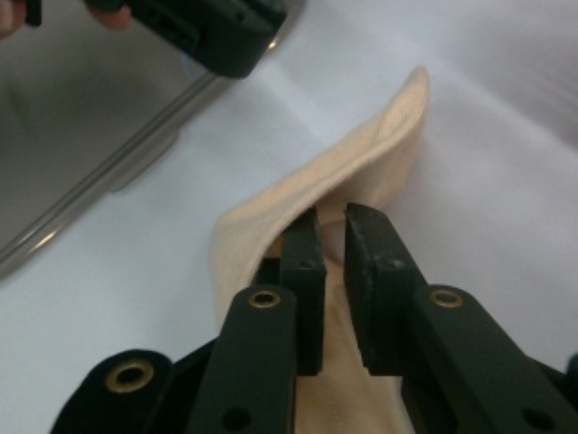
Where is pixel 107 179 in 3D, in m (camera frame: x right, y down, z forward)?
(-0.085, -0.017, 0.186)

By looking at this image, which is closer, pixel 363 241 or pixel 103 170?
pixel 363 241

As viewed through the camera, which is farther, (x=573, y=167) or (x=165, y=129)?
(x=165, y=129)

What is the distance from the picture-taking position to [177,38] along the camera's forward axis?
0.123m

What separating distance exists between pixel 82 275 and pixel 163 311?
48 millimetres

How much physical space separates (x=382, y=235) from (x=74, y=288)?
14.7 centimetres

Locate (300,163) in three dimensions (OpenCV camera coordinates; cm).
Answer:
(0.5, -2.1, 15.7)

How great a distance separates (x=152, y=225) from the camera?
17.1cm

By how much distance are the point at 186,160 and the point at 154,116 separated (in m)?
0.033

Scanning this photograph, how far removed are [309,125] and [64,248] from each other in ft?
0.414

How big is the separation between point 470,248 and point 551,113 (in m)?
0.056

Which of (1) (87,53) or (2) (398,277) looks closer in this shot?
(2) (398,277)

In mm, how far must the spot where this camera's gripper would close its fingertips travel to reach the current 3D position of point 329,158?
30

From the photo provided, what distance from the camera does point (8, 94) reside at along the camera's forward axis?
0.801 feet

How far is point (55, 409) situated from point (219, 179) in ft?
0.362

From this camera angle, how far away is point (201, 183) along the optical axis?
0.558 feet

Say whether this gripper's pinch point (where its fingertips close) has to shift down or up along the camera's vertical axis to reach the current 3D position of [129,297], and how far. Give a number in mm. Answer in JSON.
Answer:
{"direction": "down", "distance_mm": 26}

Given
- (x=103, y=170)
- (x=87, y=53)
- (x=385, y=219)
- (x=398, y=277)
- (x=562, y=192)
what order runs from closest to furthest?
(x=398, y=277) < (x=385, y=219) < (x=562, y=192) < (x=103, y=170) < (x=87, y=53)

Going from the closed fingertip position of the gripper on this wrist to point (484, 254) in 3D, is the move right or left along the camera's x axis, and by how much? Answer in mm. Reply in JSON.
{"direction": "right", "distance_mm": 50}

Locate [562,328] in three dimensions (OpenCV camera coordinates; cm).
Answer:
(7.7, 3.1, 10.8)

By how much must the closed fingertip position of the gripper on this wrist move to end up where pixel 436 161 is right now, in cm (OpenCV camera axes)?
(4.1, -2.6, 2.6)

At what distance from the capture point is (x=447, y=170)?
136mm

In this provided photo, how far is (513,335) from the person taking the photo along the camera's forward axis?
11.1cm

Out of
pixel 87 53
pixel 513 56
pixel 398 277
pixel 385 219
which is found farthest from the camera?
pixel 87 53

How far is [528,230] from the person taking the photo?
0.393 feet

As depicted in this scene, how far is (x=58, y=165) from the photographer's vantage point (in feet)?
0.664

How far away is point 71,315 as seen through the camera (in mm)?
168
